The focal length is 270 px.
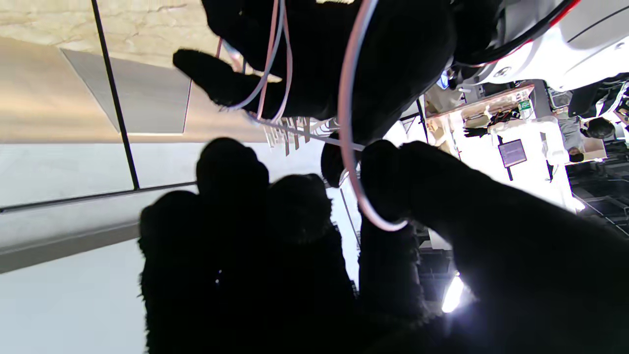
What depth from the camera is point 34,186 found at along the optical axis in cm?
38.5

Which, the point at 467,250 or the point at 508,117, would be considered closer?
the point at 467,250

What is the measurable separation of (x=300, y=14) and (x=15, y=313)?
1.649 ft

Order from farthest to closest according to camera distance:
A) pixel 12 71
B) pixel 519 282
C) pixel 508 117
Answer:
1. pixel 508 117
2. pixel 12 71
3. pixel 519 282

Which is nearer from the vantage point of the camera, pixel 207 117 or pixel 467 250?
pixel 467 250

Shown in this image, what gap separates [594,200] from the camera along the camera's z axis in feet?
12.072

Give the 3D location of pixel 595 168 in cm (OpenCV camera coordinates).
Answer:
(419.1, -12.1, 392.0)

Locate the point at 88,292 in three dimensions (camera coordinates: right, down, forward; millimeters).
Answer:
(-346, 178, 406)

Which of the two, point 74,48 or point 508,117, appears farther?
point 508,117

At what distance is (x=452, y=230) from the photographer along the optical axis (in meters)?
0.065

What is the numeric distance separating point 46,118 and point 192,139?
0.782ft

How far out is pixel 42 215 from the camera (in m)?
0.386

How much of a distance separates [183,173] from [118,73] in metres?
0.216

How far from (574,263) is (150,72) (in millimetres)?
620

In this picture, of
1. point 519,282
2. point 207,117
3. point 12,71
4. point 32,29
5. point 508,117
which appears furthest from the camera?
point 508,117

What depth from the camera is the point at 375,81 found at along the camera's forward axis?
14.4 cm

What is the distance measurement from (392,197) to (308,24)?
0.438 ft

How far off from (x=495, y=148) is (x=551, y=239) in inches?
157.18

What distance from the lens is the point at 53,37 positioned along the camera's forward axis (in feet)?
1.203

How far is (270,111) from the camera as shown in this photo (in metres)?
0.159

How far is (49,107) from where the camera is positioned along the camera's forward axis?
16.16 inches

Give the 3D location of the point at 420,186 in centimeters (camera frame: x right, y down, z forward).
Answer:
(3.0, 0.3, 7.4)

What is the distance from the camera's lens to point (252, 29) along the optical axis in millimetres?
149
